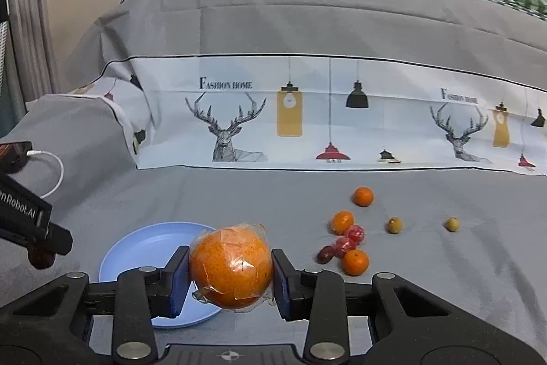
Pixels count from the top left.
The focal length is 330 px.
the depth move for the blue plate at (x=150, y=245) to reach the orange at (x=230, y=263), relative to the camera, is closer
To be in the horizontal centre of the wrist-camera image, the blue plate at (x=150, y=245) would need to be nudged to the right.
